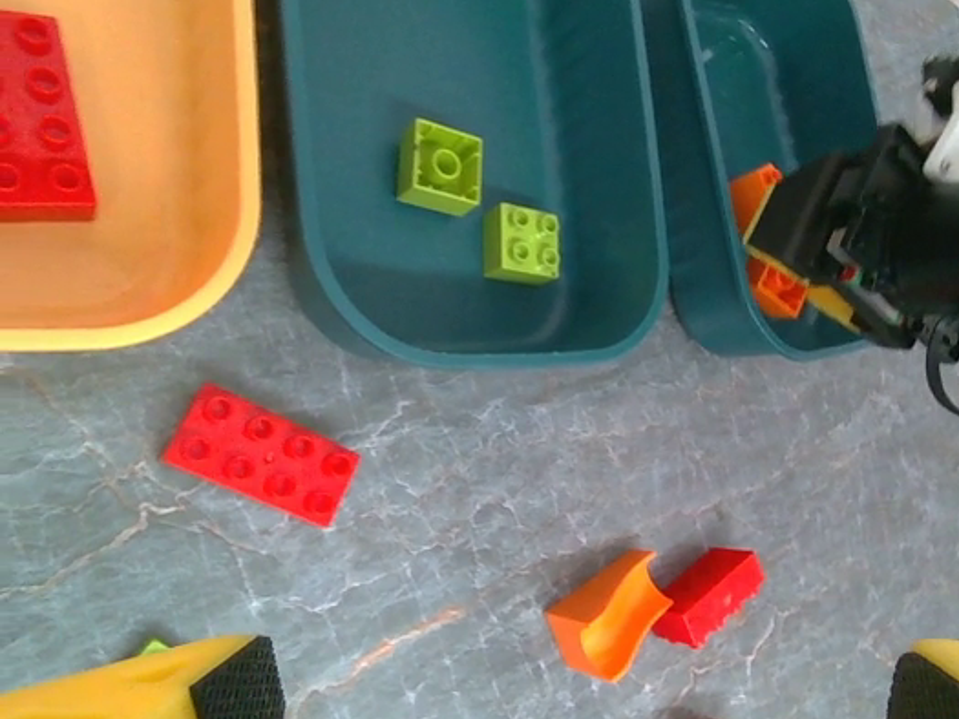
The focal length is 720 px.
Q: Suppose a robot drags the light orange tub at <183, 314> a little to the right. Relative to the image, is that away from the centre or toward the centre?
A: toward the centre
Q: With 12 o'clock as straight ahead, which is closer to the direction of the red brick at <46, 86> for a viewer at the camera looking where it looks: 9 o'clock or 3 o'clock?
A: 9 o'clock
